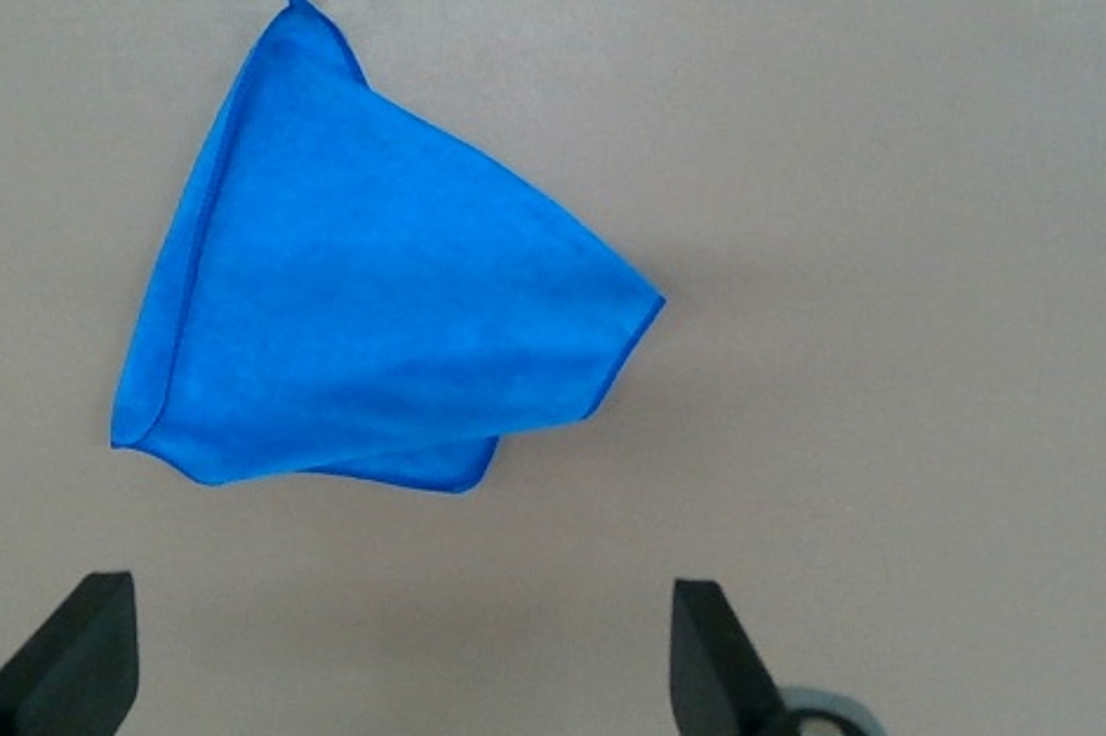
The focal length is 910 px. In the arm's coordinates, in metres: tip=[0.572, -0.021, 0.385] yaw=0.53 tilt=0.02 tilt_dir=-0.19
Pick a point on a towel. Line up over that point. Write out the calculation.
Towel: at (375, 311)
Spot straight below the gripper: (438, 283)
Gap right in the image ≈ -0.038 m
Gap up in the image ≈ -0.016 m
Image right, in the arm's axes = (cos(yaw), sin(yaw)) = (cos(0.53), sin(0.53)) = (0.863, 0.506)
Image up, in the arm's axes = (-sin(yaw), cos(yaw)) = (-0.506, 0.863)
Move = gap right × image right + gap up × image up = -0.038 × (0.863, 0.506) + (-0.016) × (-0.506, 0.863) = (-0.025, -0.033) m
Target = tip + move = (0.572, -0.021) + (-0.025, -0.033) = (0.547, -0.054) m
Distance to move = √((-0.025)² + (-0.033)²) = 0.041 m
Already lined up (within 0.02 m)? 0.041 ≥ 0.02, so no
